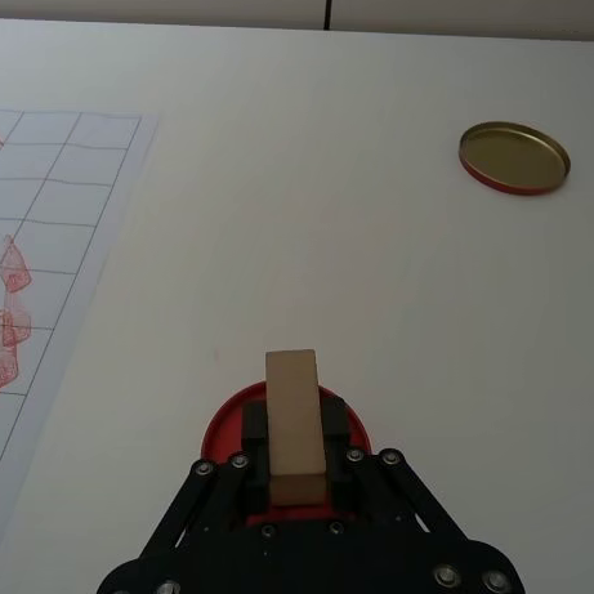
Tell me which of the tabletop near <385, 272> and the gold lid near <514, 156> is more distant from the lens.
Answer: The gold lid
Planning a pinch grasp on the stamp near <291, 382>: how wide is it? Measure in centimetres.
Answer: ~1.7 cm
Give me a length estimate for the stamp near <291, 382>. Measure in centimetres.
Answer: ~4.8 cm
